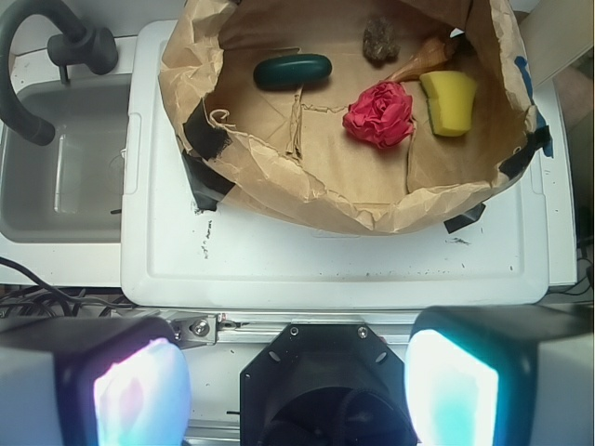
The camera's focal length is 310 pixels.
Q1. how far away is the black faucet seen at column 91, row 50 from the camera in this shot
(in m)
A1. 0.292 meters

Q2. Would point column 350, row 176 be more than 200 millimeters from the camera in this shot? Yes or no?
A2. yes

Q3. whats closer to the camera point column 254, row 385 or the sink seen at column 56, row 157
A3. point column 254, row 385

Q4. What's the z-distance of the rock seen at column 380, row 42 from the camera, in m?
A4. 0.268 meters

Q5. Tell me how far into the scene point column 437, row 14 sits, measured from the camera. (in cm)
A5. 23.6 centimeters

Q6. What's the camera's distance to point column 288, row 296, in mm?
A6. 277 millimeters

